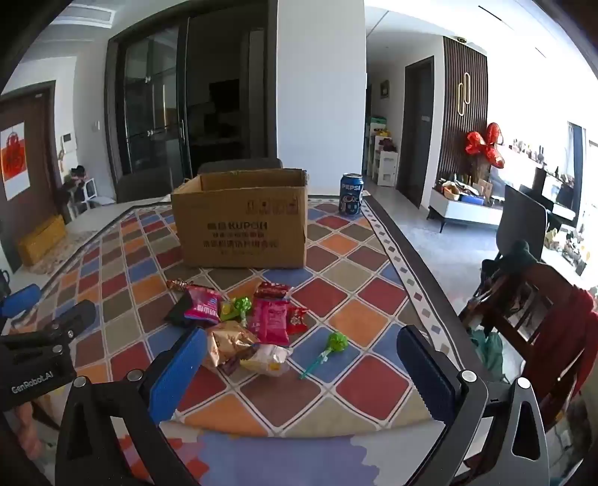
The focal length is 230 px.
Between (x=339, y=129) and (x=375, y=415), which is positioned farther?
(x=339, y=129)

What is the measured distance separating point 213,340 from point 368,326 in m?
0.203

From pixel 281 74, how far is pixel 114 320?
1562 millimetres

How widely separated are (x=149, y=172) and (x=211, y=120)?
8.064 feet

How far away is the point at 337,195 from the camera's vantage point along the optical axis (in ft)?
2.542

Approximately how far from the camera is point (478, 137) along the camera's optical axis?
1.705m

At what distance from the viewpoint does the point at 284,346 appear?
10.83 inches

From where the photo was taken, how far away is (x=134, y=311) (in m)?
0.308

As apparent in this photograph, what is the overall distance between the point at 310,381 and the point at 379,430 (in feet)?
0.311

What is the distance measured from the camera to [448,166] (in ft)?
6.868

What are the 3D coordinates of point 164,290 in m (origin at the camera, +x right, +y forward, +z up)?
(-0.247, 0.356, -0.059)

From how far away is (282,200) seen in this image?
1.105ft

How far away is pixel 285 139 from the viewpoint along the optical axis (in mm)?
1402

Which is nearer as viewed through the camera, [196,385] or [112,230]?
[196,385]

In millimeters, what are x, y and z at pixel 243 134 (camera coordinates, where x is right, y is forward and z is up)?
(-468, 1615, 986)

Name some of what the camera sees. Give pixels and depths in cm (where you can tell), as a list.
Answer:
- blue Pepsi can (351, 194): 58.0 cm
- open cardboard box (241, 217): 35.2 cm
- wooden chair (546, 282)
- green lollipop (336, 342): 25.7 cm

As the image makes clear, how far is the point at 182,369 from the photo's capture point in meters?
0.077

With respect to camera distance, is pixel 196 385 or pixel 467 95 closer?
pixel 196 385
